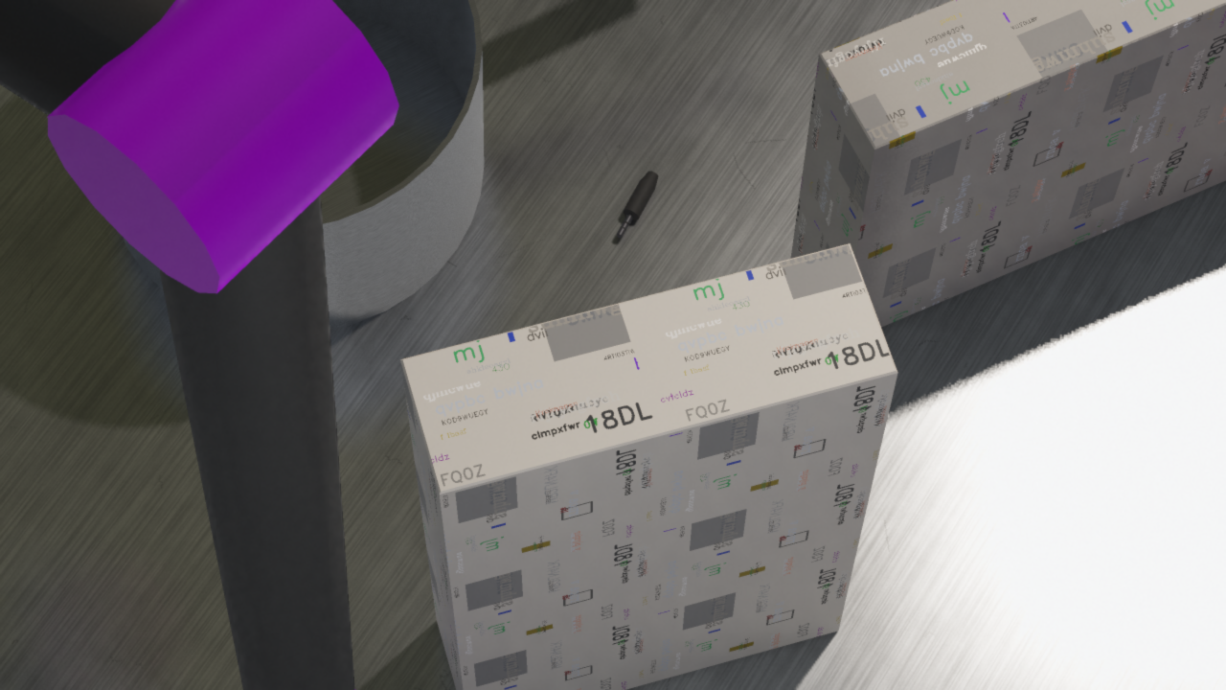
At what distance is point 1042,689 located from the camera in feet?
4.431

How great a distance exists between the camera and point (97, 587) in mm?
1369

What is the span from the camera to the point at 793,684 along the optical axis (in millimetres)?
1351

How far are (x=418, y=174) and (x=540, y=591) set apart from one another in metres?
0.238

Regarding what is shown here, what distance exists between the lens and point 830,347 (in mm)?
1105

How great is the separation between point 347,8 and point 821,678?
44.0 cm

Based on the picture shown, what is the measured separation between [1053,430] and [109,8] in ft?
2.715

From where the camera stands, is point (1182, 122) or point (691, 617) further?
point (1182, 122)

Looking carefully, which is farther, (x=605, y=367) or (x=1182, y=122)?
(x=1182, y=122)

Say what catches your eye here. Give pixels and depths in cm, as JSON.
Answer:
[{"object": "plug", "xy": [638, 200], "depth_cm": 145.4}]

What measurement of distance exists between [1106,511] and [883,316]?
146 mm

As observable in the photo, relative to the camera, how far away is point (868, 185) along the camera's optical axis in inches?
50.36

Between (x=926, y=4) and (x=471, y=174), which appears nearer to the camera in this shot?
(x=471, y=174)

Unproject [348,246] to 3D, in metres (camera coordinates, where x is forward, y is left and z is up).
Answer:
(1.355, 0.126, 0.047)

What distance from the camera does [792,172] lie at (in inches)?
57.96

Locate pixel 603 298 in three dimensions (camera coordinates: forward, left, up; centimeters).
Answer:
(143.9, 0.5, 2.4)

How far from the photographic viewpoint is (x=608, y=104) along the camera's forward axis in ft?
4.885

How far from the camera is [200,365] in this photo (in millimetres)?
758
